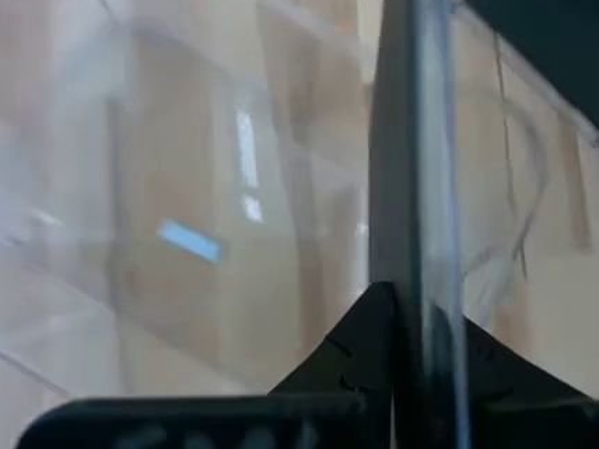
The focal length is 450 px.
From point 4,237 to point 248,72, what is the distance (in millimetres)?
178

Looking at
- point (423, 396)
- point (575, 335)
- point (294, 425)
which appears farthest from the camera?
point (575, 335)

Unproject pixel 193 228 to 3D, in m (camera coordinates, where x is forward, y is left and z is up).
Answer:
(0.288, 0.063, -0.003)

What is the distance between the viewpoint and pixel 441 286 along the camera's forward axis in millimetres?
72

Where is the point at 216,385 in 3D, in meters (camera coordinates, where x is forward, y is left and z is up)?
(0.270, 0.047, -0.093)

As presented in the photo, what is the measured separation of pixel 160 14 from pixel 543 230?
0.951ft

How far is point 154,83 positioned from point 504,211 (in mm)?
241

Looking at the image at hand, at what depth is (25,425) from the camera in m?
0.273

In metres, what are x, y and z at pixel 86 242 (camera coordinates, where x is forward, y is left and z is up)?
(0.290, 0.126, -0.011)

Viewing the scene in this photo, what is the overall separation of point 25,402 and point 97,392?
3.9 centimetres

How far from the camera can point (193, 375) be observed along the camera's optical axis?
0.893ft

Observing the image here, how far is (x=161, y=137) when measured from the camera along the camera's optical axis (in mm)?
300

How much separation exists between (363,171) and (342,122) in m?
0.036

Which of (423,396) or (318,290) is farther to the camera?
(318,290)

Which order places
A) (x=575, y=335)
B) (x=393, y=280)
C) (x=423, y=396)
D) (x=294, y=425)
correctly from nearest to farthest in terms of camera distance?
(x=294, y=425)
(x=423, y=396)
(x=393, y=280)
(x=575, y=335)

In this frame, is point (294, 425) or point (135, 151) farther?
point (135, 151)

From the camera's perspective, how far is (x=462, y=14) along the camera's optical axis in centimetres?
30.1

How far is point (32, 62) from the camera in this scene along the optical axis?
1.029ft

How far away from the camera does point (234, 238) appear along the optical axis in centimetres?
28.5

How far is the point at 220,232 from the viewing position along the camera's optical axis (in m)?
0.286

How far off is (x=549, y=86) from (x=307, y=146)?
17.1 centimetres

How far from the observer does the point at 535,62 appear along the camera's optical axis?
0.291 meters

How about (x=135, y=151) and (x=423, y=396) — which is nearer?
(x=423, y=396)
